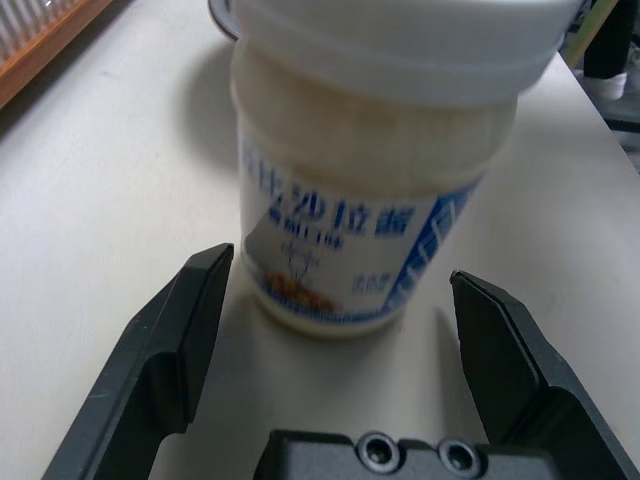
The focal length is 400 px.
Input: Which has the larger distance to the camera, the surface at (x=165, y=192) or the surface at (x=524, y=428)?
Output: The surface at (x=165, y=192), by depth.
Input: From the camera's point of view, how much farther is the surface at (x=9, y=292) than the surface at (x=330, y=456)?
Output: 6 centimetres behind.
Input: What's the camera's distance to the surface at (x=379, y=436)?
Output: About 6 centimetres.
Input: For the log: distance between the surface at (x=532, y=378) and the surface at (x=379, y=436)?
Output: It comes to 3 centimetres.
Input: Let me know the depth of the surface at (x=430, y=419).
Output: Depth: 10 centimetres.
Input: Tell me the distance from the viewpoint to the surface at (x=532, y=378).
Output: 7 centimetres.
